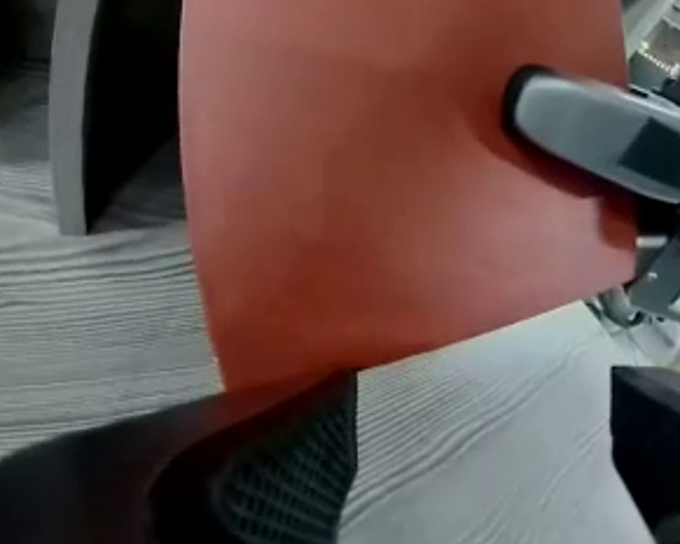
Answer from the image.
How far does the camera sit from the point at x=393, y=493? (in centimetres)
Somewhere near 12.6 cm.
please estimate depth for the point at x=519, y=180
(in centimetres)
About 10.8 cm.
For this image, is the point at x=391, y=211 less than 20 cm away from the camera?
yes
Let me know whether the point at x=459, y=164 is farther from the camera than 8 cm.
yes
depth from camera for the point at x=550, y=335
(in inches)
Close to 8.5 in.
